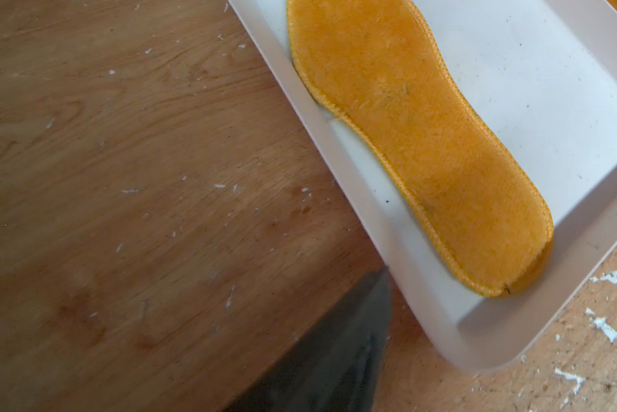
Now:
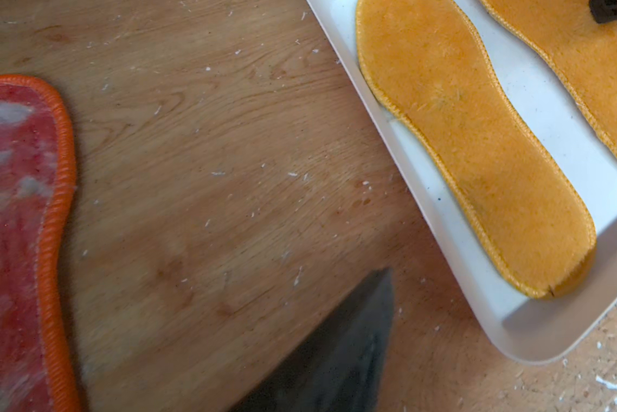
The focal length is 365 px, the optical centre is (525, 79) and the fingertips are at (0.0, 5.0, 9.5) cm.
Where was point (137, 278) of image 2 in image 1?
[35, 317]
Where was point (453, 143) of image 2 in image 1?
[400, 141]
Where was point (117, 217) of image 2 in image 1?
[6, 250]
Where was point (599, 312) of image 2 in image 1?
[558, 305]
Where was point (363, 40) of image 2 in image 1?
[296, 32]
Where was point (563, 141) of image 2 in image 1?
[518, 132]
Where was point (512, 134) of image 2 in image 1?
[463, 128]
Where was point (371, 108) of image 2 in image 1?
[303, 108]
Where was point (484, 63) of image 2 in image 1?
[432, 53]
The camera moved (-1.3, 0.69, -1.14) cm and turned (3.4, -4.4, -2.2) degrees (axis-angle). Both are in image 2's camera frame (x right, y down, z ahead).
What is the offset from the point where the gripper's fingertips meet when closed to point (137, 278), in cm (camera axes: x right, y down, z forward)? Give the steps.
Same point in image 1: (35, 317)
Lens distortion: small
With the camera's turn undone = (35, 317) rotated by (-3.4, 4.4, 2.2) degrees = (82, 307)
Disparity in x = 82 - 137 = -55 px
Pixels from centre = 82 - 525 = -443 px
Depth = (focal length * move right - pixels from centre * move ahead) / disparity = (365 * (-1.3) - (-443) * (-1.14)) / (-55) = (-474.5 - 505.02) / (-55) = -979.52 / (-55) = 17.8 cm
Right of the camera: about -19.0 cm
Down from the camera: about 9.1 cm
From the fingertips = (right, down, depth) - fingertips = (-19.0, 9.1, 17.8) - (0.0, 5.0, 9.5) = (-19.0, 4.1, 8.3) cm
If I closed now, would that point be between the fingertips? no
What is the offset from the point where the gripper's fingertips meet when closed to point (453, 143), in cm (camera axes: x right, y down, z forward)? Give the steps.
Same point in image 1: (400, 141)
Lens distortion: small
With the camera's turn undone = (400, 141) rotated by (-3.4, 4.4, 2.2) degrees = (427, 158)
Disparity in x = 427 - 453 = -26 px
Pixels from centre = 427 - 525 = -98 px
Depth = (focal length * move right - pixels from centre * move ahead) / disparity = (365 * (-1.3) - (-98) * (-1.14)) / (-26) = (-474.5 - 111.72) / (-26) = -586.22 / (-26) = 22.5 cm
Right of the camera: about -4.4 cm
Down from the camera: about 3.7 cm
From the fingertips = (right, down, depth) - fingertips = (-4.4, 3.7, 22.5) - (0.0, 5.0, 9.5) = (-4.4, -1.3, 13.0) cm
If I closed now, would that point be between the fingertips? no
